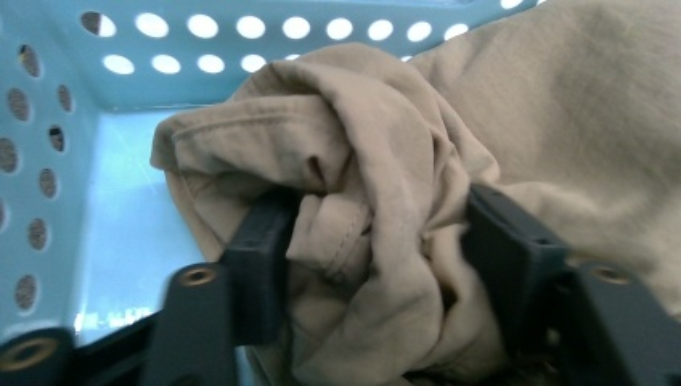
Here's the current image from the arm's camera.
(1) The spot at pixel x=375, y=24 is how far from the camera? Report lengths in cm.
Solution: 12.2 centimeters
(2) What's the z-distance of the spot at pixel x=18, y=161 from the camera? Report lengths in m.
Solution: 0.090 meters
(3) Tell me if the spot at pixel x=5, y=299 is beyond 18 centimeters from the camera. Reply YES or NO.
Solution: NO
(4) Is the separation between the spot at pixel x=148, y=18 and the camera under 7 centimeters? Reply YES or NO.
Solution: NO
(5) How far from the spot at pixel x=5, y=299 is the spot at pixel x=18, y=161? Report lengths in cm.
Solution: 3.4 centimeters
